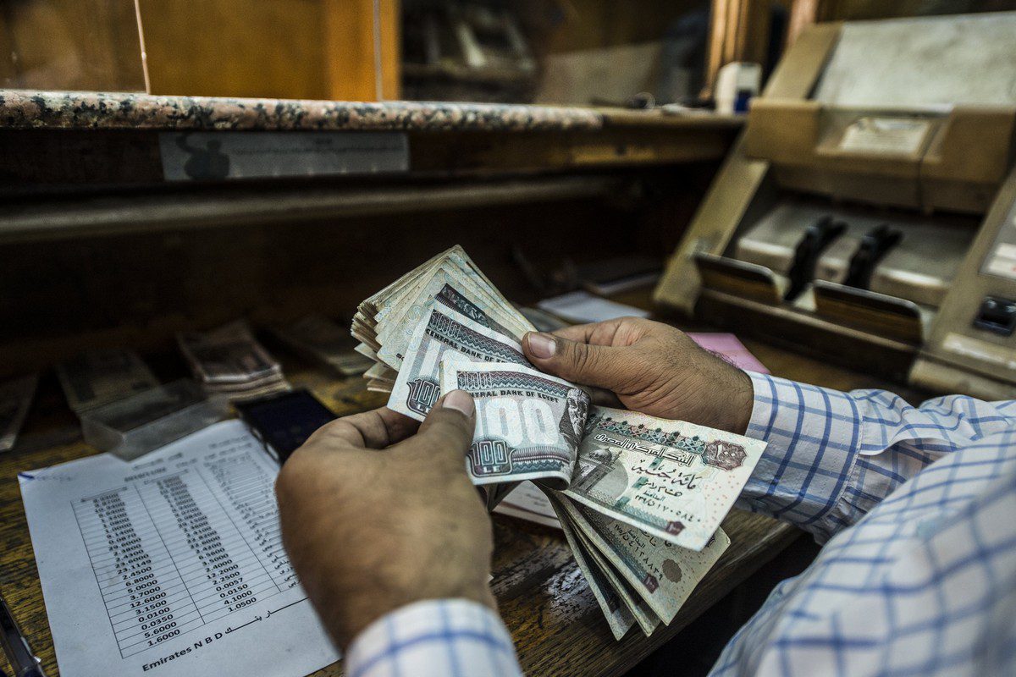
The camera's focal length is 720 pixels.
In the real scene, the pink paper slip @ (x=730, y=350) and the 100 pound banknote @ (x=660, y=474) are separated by 17.7 centimetres, point to point.
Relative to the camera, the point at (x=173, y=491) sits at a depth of 31.3 centimetres.
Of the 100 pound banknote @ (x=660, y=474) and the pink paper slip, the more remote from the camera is the pink paper slip.
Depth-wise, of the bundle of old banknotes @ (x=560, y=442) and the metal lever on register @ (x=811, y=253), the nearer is the bundle of old banknotes.
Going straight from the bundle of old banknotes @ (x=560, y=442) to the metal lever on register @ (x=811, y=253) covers 30.9 centimetres.
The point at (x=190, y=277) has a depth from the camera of 47.5 centimetres.
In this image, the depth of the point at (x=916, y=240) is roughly 47.6 centimetres.
